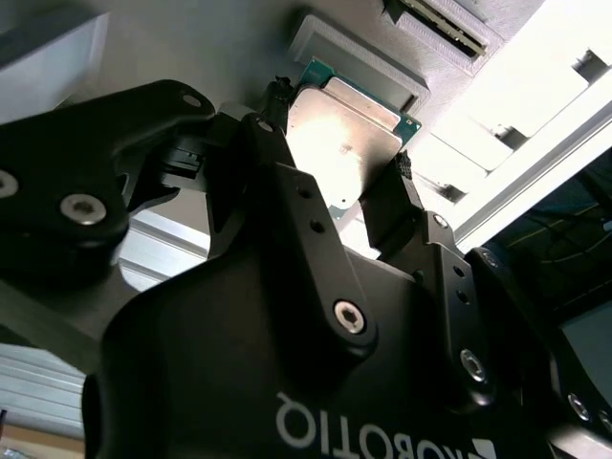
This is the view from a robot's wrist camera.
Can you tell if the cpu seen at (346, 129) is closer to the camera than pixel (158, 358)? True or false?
False.

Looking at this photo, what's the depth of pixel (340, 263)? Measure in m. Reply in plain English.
The distance from the camera to pixel (340, 263) is 0.080 meters.

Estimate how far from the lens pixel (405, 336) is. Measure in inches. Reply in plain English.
From the lens, pixel (405, 336) is about 3.3 inches away.

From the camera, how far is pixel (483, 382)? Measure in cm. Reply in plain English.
Seen from the camera, pixel (483, 382) lies at a depth of 7.5 centimeters.

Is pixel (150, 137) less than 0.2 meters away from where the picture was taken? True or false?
True.

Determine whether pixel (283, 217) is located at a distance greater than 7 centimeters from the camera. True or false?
True.

